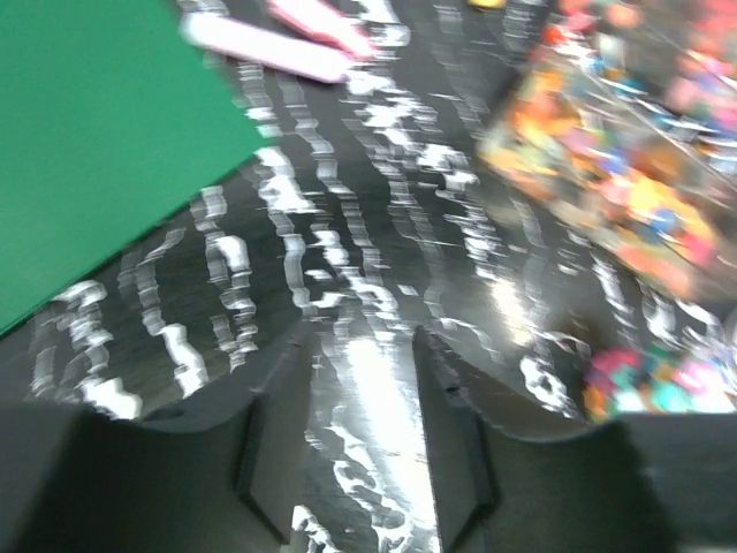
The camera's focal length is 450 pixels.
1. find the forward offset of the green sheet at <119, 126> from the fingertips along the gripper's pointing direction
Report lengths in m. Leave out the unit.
0.203
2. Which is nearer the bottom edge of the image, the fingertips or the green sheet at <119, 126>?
the fingertips
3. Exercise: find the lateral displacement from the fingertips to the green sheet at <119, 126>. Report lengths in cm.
left by 17.6
